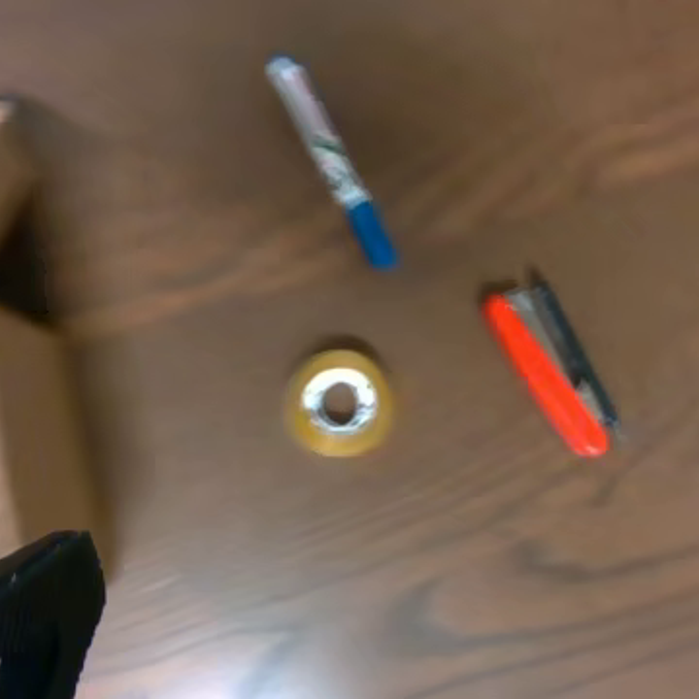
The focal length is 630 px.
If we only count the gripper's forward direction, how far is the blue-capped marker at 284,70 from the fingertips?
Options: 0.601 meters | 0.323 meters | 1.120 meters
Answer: 0.323 meters
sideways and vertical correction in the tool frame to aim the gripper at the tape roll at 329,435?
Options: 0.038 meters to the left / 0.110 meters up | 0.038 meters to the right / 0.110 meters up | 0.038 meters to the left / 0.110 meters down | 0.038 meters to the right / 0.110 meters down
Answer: 0.038 meters to the left / 0.110 meters down
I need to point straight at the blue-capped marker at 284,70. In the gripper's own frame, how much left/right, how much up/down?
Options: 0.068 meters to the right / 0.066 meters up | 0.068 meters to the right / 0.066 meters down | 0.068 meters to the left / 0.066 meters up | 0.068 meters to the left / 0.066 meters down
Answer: 0.068 meters to the left / 0.066 meters up
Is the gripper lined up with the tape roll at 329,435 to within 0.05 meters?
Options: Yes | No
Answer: No
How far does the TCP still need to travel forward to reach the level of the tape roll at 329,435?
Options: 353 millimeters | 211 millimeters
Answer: 211 millimeters
